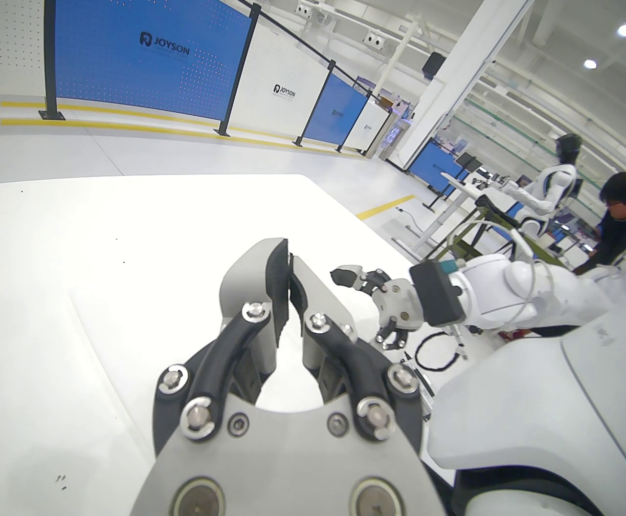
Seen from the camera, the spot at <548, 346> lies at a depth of 0.8 feet.
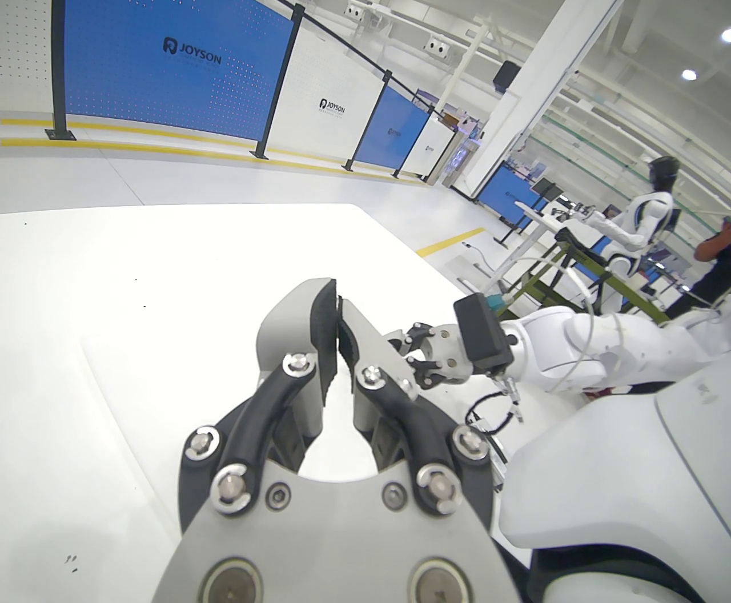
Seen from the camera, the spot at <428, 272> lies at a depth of 2.5 feet.
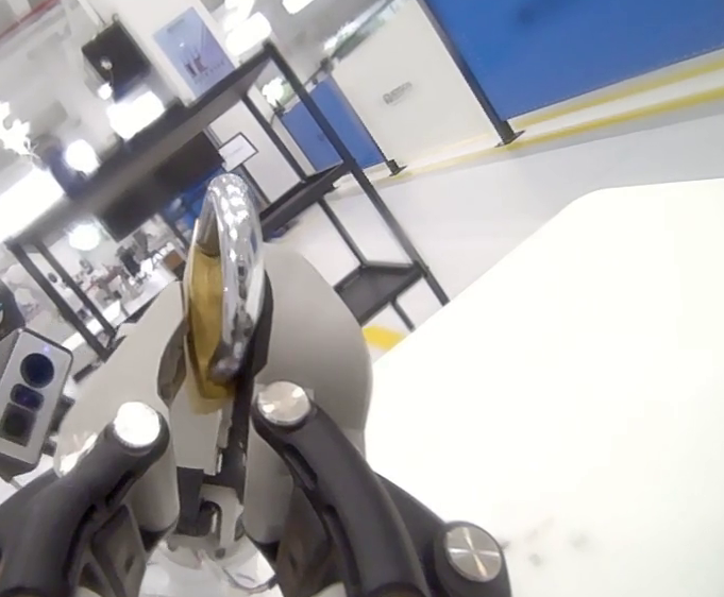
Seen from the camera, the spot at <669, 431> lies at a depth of 1.2 feet.
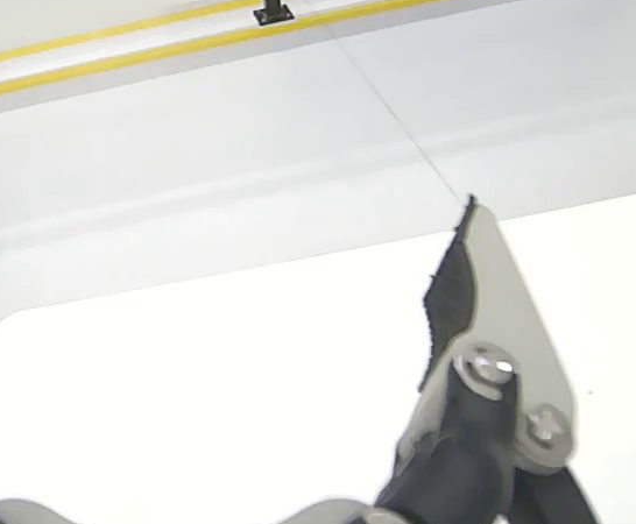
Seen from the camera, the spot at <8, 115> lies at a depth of 5.7 feet.
